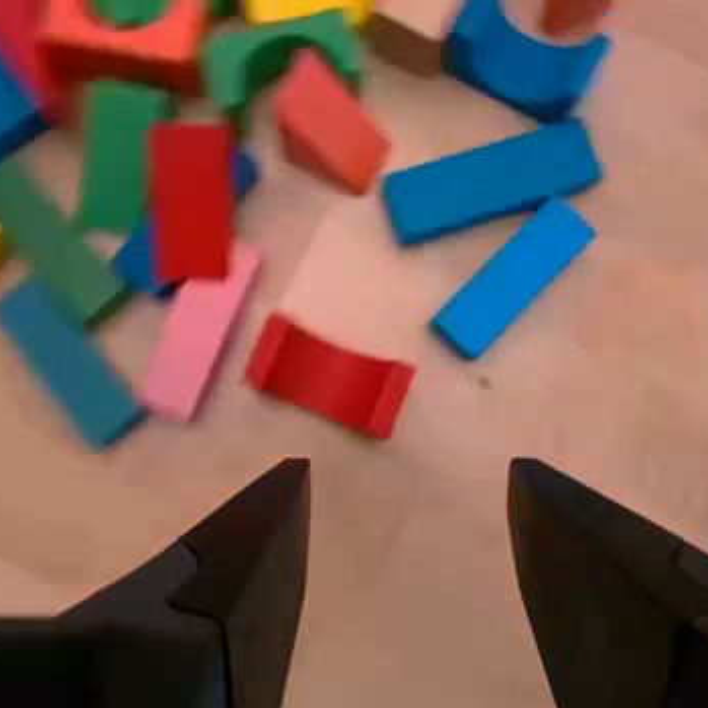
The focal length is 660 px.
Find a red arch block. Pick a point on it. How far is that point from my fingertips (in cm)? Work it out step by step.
Where the fingertips would meet: pixel (410, 480), depth ~ 10.9 cm
Red arch block: pixel (333, 376), depth ~ 26.4 cm
Ahead = object depth - fingertip depth = 26.4 - 10.9 = 15.5 cm
Right of the fingertips ~ -1.6 cm
Down from the fingertips ~ -1.5 cm
Straight-line distance = sqrt(ahead**2 + right**2 + down**2) = sqrt(15.5**2 + (-1.6)**2 + (-1.5)**2) = 15.7 cm
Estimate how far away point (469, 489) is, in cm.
27.6
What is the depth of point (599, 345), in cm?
28.4
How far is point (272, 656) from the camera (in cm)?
7.9
